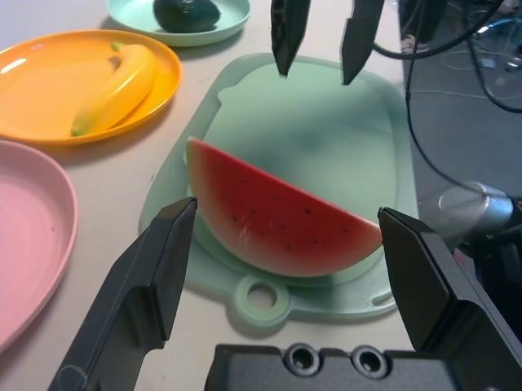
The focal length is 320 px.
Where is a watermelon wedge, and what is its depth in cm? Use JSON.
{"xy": [272, 224], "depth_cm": 19.3}
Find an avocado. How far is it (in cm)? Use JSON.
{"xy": [176, 15], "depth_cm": 42.2}
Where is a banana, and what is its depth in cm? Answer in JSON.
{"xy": [131, 81], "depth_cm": 31.9}
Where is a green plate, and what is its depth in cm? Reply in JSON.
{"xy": [133, 14], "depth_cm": 45.8}
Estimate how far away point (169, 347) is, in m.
0.194
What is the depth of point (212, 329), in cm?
20.1
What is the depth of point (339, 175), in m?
0.290
